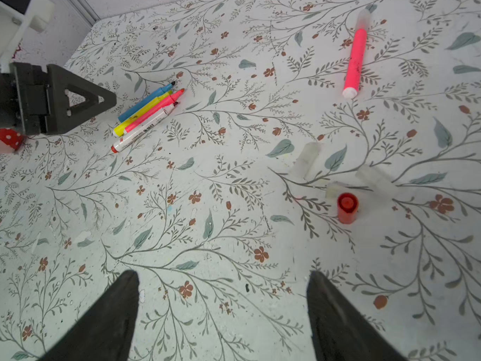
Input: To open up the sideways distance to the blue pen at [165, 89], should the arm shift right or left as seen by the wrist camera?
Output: Right
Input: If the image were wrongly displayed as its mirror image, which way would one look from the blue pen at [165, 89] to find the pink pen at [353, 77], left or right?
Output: Left
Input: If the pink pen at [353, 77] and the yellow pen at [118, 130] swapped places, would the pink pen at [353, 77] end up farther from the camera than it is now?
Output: Yes
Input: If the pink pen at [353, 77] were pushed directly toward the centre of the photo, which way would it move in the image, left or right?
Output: Left
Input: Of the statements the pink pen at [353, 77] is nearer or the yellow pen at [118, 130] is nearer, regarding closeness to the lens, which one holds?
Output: The pink pen is nearer
